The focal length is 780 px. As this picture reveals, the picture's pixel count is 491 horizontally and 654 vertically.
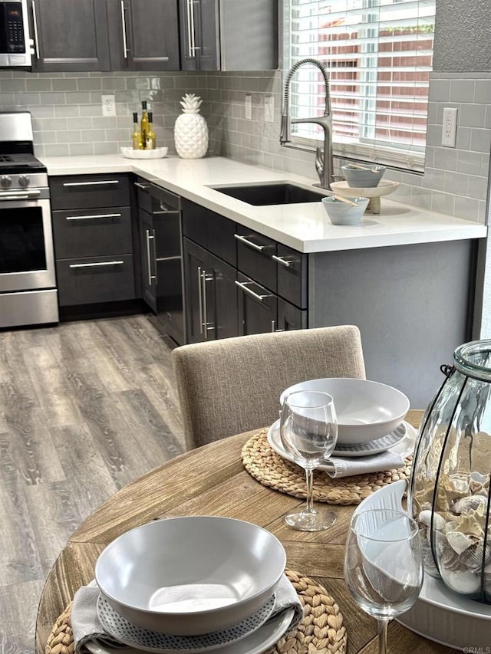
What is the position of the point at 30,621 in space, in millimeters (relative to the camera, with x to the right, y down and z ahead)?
(-571, 782, 2061)

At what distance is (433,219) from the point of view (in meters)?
2.70

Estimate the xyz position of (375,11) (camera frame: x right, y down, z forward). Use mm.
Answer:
(542, -1313, 3232)

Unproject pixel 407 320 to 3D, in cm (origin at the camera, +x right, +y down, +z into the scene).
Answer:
(55, -2, 263)

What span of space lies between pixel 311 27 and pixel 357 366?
2552 millimetres

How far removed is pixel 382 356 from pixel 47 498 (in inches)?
49.8

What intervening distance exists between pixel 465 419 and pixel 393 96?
251cm

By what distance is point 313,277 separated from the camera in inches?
98.4

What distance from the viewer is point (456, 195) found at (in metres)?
2.71

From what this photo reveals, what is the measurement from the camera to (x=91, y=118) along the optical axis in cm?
507

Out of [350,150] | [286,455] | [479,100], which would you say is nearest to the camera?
[286,455]

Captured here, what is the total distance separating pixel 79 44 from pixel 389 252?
2806 mm

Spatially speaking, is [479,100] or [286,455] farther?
[479,100]

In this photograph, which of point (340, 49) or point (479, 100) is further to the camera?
point (340, 49)

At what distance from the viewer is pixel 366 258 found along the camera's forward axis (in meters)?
2.54

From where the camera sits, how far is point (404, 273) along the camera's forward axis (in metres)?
2.59

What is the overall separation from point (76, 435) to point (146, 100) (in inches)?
108

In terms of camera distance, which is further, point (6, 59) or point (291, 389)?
point (6, 59)

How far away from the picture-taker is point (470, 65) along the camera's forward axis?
8.27ft

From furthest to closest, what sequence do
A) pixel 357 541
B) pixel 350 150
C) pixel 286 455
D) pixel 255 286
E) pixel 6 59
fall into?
pixel 6 59, pixel 350 150, pixel 255 286, pixel 286 455, pixel 357 541

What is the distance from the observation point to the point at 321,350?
1.73 meters

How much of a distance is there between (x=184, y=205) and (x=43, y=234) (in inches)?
45.6

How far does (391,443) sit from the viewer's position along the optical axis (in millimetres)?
1353
